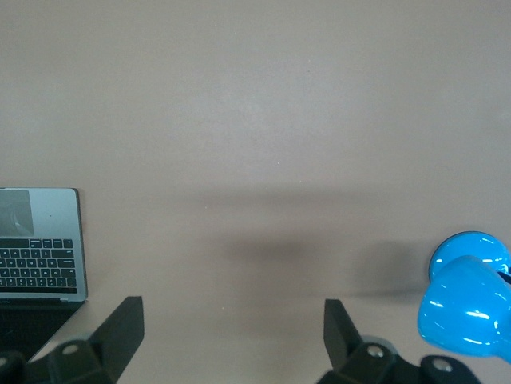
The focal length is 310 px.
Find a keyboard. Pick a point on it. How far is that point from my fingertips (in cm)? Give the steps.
Where the fingertips would meet: pixel (237, 305), depth ≈ 16.4 cm
Keyboard: pixel (37, 266), depth ≈ 55.9 cm
Ahead = object depth - fingertip depth = 55.9 - 16.4 = 39.5 cm
Right of the fingertips ≈ -39.0 cm
Down from the fingertips ≈ 7.3 cm
Distance = sqrt(ahead^2 + right^2 + down^2) = sqrt(39.5^2 + (-39.0)^2 + 7.3^2) = 56.0 cm
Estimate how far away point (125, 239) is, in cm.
55.7
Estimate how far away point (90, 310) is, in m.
0.58
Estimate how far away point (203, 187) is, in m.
0.54
